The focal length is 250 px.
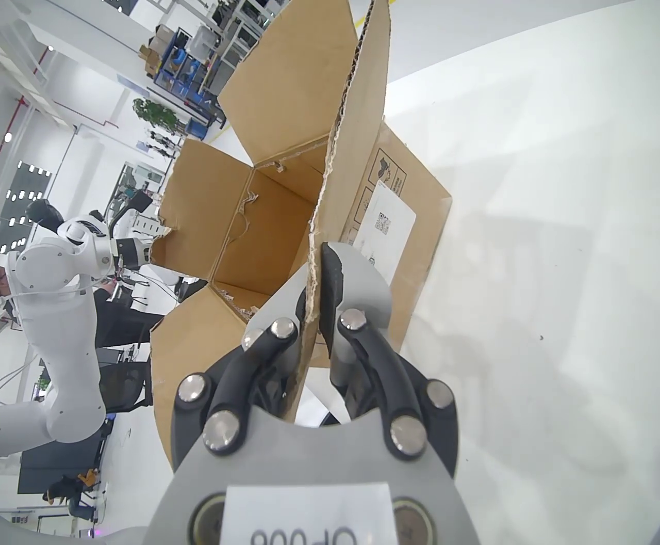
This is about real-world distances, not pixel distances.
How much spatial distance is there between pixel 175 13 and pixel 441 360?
6.971m

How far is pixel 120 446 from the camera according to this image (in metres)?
3.573

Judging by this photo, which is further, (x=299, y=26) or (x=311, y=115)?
(x=311, y=115)

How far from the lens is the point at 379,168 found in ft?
0.662

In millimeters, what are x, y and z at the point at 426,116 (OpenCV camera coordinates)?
(171, -236, 374)

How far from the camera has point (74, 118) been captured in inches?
197.78

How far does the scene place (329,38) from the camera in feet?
0.620

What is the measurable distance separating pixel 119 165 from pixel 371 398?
7635 mm

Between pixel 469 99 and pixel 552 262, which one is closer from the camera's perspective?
pixel 552 262

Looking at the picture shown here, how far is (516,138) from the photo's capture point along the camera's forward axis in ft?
0.872

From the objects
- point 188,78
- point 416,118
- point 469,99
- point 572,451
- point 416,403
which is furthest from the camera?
point 188,78

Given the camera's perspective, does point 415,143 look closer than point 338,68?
No

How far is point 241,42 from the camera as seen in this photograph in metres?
4.065

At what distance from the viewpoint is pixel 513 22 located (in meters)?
0.918

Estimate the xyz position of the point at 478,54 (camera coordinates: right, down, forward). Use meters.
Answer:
(0.236, -0.310, 0.329)

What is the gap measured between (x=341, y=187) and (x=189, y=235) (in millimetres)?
364

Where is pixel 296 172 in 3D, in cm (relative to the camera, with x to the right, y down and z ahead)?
(-3.6, -14.8, 38.6)

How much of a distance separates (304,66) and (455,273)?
0.876 ft

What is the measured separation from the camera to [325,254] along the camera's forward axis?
0.380 ft

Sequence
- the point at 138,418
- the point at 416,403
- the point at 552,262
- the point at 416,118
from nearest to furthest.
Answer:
the point at 416,403
the point at 552,262
the point at 416,118
the point at 138,418

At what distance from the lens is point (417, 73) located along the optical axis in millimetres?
414

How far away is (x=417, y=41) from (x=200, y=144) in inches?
64.94

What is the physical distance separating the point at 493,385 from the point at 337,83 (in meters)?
0.314
